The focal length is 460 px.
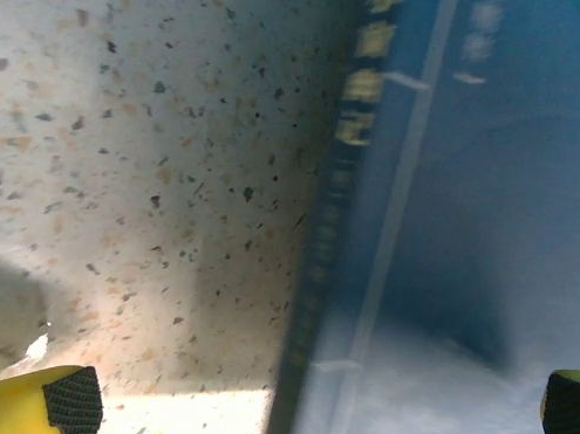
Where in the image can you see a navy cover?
[546, 156]

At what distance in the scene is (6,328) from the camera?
0.315ft

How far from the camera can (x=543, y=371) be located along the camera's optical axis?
0.10 m

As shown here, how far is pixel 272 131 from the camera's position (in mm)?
126

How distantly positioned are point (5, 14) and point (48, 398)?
0.07 m

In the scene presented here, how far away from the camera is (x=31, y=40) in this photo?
8.4cm

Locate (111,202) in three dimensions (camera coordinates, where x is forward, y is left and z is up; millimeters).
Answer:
(103, 39, 3)

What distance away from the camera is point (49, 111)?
90mm

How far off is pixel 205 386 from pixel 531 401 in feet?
0.29

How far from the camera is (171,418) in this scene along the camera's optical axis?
134mm

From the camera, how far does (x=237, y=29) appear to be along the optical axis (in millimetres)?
110

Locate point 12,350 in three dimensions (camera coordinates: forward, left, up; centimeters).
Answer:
(9.8, 5.9, -2.8)

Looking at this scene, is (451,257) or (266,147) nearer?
(451,257)

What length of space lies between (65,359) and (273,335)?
67 mm

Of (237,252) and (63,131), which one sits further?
(237,252)

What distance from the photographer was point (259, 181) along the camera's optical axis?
129 millimetres
